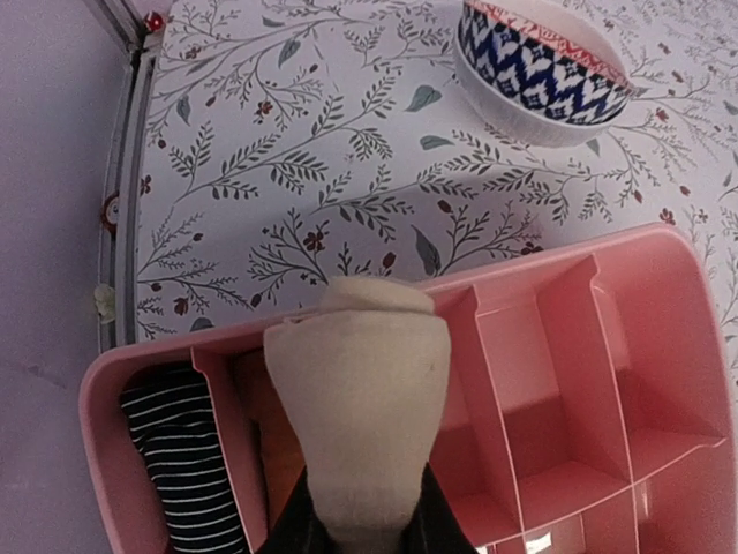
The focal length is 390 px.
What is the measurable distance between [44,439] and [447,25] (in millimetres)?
437

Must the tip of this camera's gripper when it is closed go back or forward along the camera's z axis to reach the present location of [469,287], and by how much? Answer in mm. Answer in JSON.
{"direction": "forward", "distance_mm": 62}

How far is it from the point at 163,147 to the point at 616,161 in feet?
1.143

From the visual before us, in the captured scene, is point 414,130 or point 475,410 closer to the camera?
point 475,410

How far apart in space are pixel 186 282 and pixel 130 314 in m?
0.058

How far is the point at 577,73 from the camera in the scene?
153mm

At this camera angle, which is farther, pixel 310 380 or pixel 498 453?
pixel 498 453

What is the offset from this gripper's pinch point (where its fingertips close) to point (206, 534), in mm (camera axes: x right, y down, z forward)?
(-73, 68, 48)

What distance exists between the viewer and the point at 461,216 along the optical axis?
0.244 meters

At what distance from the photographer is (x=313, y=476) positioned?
68 millimetres

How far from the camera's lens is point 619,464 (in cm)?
14.8

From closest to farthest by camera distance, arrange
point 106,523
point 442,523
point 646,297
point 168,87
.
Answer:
point 442,523, point 106,523, point 646,297, point 168,87

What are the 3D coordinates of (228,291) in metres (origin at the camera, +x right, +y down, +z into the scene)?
(-0.086, 0.013, 0.237)

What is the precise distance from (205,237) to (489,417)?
0.203 m

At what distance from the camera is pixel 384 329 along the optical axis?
0.243 ft

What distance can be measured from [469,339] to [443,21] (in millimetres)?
272

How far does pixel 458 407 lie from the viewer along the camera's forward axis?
0.685 feet

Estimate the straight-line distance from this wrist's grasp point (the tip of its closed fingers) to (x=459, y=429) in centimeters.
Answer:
13.0

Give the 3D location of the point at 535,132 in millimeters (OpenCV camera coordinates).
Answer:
(97, -79, 201)

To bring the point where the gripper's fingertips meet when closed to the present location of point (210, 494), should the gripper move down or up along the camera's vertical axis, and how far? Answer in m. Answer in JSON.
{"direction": "down", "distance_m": 0.048}

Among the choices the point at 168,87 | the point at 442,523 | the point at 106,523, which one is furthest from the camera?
the point at 168,87

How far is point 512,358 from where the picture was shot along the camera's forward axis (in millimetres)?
218

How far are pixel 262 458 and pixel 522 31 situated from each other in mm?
236

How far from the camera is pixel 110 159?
1.010 feet

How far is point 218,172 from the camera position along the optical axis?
258 mm

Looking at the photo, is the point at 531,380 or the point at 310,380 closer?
the point at 310,380

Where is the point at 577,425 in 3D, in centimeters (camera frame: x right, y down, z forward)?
(12.2, 8.9, 19.2)
